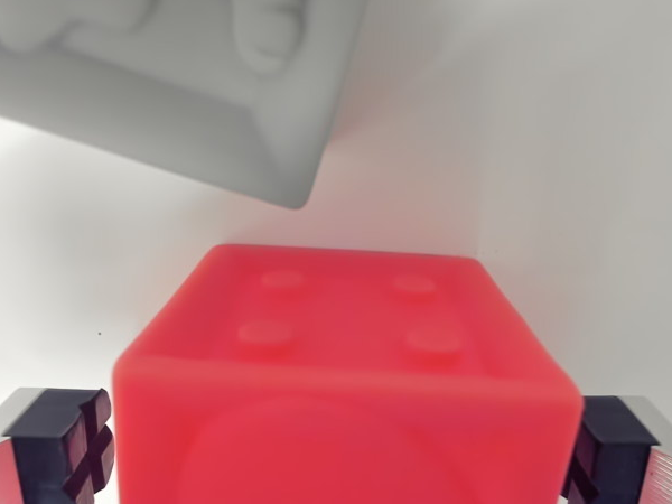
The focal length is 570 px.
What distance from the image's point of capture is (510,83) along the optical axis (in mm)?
104

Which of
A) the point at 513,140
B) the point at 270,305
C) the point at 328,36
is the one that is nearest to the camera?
the point at 328,36

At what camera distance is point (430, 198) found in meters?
0.111

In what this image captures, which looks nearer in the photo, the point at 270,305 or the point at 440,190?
the point at 270,305

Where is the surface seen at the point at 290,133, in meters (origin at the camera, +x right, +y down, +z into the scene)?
(-0.005, -0.012, 0.058)

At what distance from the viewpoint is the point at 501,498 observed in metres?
0.070

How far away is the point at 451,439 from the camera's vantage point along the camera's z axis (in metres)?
0.067

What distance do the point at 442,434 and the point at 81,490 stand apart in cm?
6.1

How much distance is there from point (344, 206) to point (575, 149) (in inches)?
1.77

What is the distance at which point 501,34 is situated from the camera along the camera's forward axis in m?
0.102

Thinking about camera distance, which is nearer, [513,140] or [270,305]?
[270,305]

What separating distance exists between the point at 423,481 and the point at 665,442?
44 mm

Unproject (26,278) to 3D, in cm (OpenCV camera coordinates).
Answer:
(-6.3, 0.5, 11.7)

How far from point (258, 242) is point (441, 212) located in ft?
0.122

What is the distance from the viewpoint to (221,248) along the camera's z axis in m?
0.110

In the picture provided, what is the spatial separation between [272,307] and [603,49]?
0.075 metres

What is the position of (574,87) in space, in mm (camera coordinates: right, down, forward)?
(44, -30, 104)

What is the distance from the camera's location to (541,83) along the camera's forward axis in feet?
0.342

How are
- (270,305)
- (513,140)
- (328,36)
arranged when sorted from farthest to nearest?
(513,140)
(270,305)
(328,36)

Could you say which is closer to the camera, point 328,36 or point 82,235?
point 328,36

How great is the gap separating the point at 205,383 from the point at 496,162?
0.071 m

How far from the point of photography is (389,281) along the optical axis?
0.095 m

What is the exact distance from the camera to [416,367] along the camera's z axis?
0.225ft
